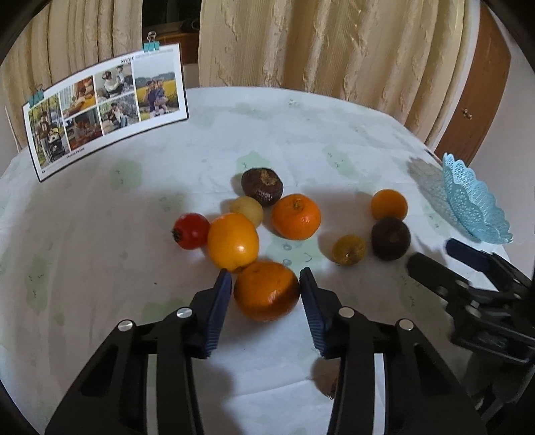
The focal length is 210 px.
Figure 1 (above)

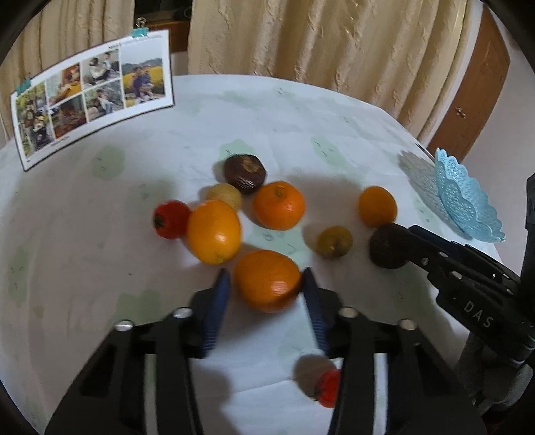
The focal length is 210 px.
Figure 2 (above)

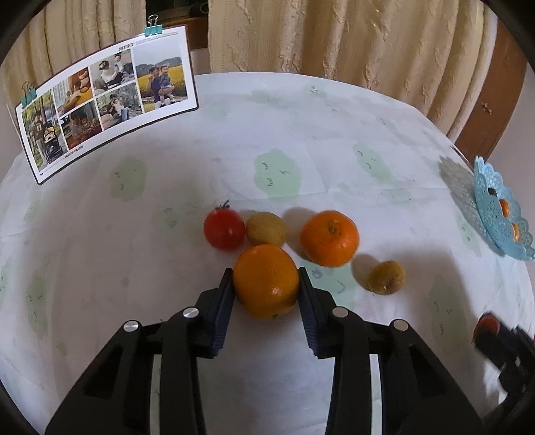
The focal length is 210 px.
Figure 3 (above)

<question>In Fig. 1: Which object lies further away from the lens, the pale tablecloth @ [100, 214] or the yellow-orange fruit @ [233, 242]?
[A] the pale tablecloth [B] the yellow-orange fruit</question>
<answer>[A] the pale tablecloth</answer>
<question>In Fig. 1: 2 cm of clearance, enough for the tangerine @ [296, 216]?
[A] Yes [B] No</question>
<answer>[B] No</answer>
